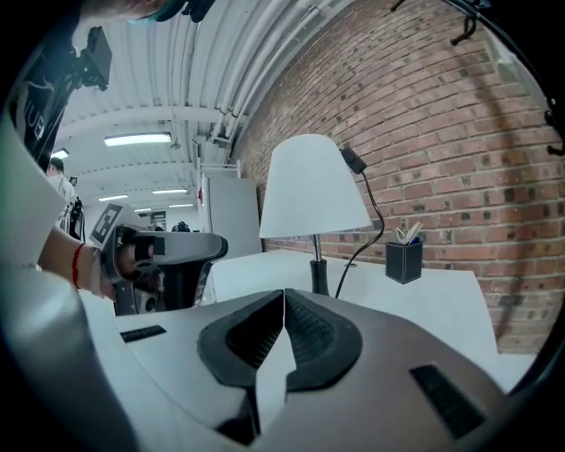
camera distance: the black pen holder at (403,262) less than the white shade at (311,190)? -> Nope.
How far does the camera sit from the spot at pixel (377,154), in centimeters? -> Roughly 47.1 cm.
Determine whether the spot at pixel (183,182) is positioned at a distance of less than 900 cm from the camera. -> Yep.
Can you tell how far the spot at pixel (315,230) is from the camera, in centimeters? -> Roughly 16.7 cm.
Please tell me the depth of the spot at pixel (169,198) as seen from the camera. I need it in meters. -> Roughly 4.159 m.
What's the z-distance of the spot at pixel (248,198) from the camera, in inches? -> Roughly 54.3 in.
